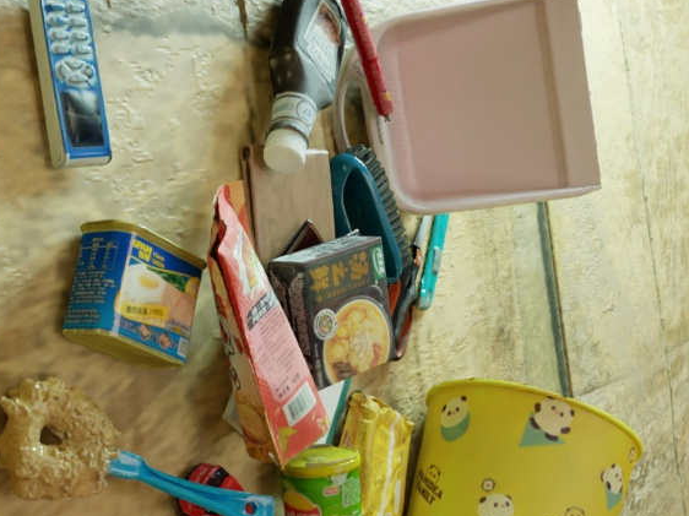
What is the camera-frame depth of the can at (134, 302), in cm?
81.7
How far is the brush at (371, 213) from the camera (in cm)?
109.0
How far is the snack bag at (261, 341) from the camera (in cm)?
88.4
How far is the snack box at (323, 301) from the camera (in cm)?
98.5
